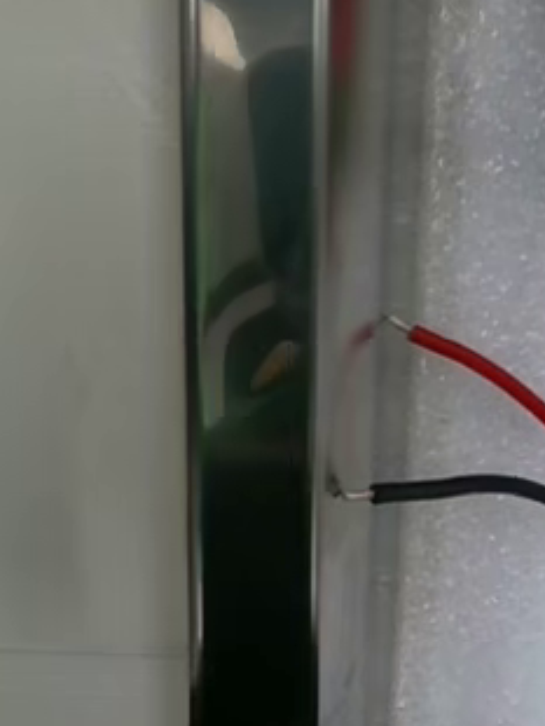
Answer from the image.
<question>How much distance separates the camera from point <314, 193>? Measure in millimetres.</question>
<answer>From the lens, point <314, 193> is about 73 millimeters away.</answer>
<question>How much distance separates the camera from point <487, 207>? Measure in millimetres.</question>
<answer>From the lens, point <487, 207> is about 98 millimeters away.</answer>
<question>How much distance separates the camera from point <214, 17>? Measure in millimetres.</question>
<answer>From the lens, point <214, 17> is about 71 millimeters away.</answer>
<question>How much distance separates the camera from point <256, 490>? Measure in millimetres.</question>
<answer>From the lens, point <256, 490> is about 80 millimeters away.</answer>
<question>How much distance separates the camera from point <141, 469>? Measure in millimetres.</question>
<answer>From the lens, point <141, 469> is about 117 millimeters away.</answer>
